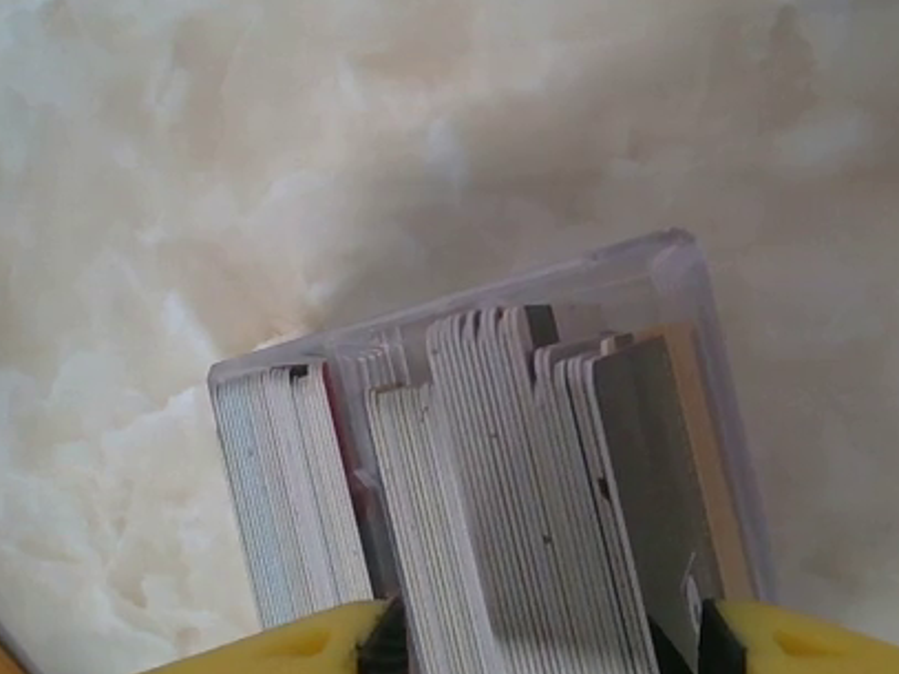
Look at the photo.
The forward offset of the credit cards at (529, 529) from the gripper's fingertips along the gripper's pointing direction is 0.7 cm.
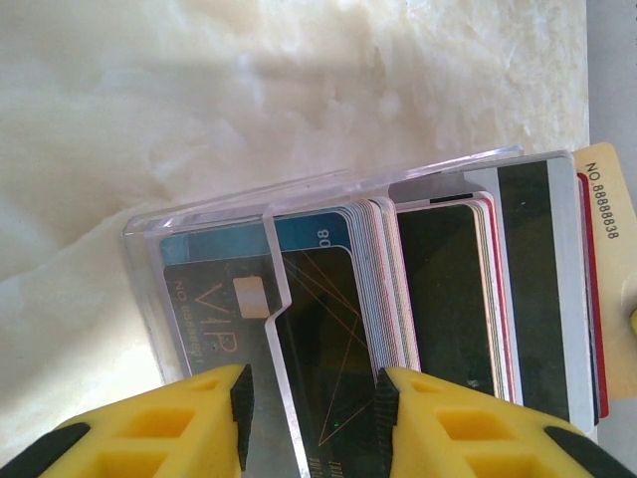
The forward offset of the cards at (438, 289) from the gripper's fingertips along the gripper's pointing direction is 2.5 cm.
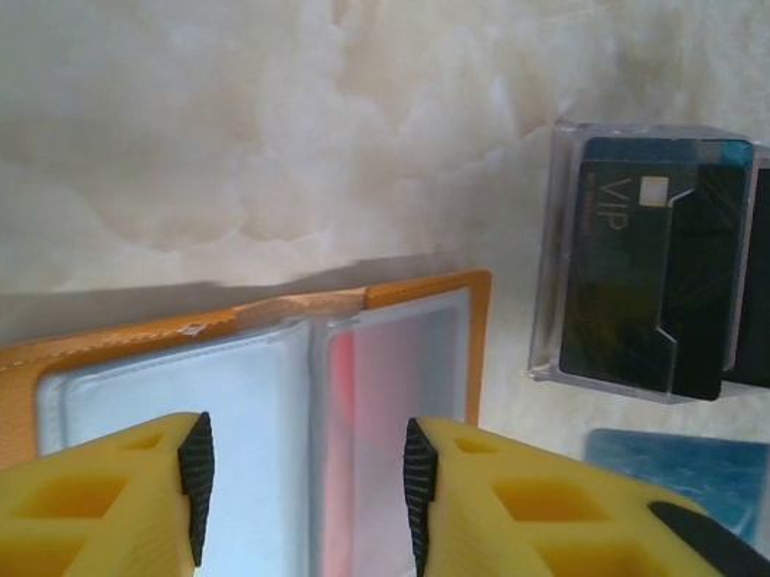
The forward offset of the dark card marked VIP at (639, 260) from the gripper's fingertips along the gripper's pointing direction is 11.9 cm.
